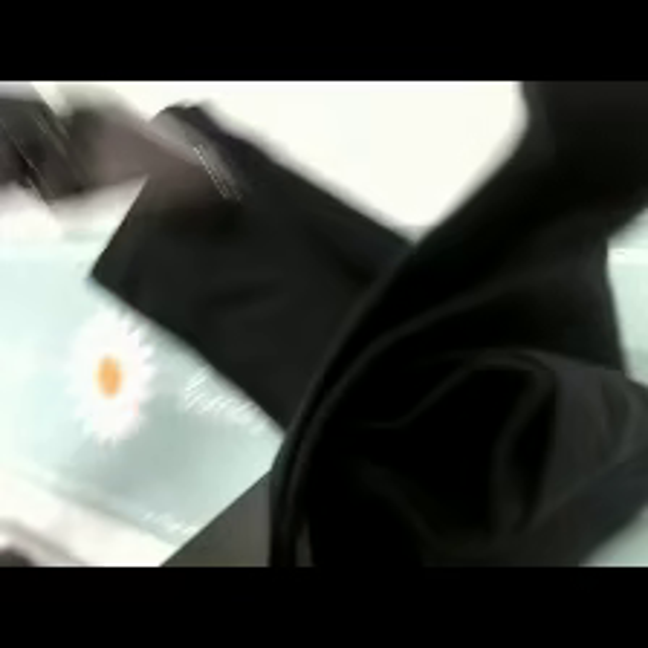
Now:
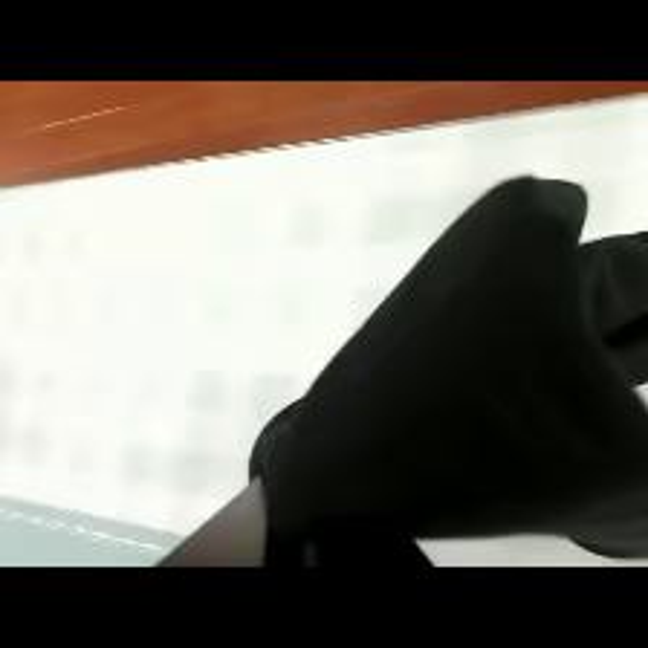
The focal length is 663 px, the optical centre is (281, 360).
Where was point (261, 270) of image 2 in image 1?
out of view
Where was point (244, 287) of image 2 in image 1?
out of view
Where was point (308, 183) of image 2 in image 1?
out of view
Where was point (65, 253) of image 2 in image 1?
out of view
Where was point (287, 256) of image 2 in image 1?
out of view
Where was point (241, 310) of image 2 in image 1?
out of view
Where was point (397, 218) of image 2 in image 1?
out of view
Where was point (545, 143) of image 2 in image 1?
out of view
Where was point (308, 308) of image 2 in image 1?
out of view
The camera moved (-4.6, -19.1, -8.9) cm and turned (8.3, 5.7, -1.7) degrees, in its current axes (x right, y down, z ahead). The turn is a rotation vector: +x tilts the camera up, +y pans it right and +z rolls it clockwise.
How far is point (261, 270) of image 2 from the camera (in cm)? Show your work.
Same point in image 1: out of view, so can't triangulate
Depth by eye ≈ 64.0 cm
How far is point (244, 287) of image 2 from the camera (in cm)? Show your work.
Same point in image 1: out of view, so can't triangulate
Depth by eye ≈ 64.8 cm
